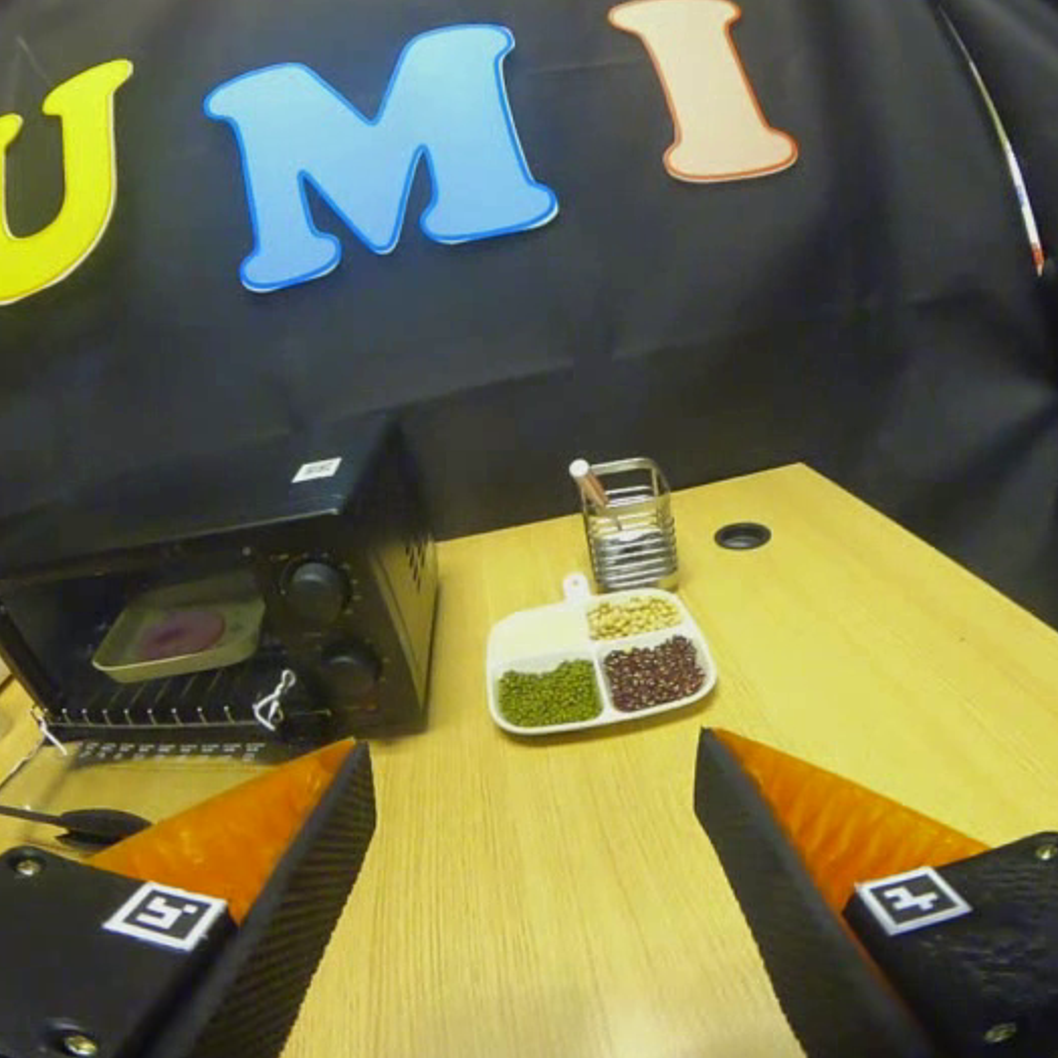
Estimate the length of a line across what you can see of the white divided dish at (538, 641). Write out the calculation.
Real size ≈ 15.3 cm
Edge pixels: (488, 667), (701, 632)
Apparent size = √((701 - 488)² + (667 - 632)²) = 216 px
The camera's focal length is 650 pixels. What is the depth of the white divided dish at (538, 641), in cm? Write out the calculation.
Depth = focal length × real size / apparent size = 650 × 15.3 / 216 = 46.0 cm
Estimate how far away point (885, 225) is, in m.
0.597
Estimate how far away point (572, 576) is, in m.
0.535
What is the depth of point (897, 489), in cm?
67.6
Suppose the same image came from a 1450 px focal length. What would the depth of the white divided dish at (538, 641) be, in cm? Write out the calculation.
Depth = focal length × real size / apparent size = 1450 × 15.3 / 216 = 102.7 cm
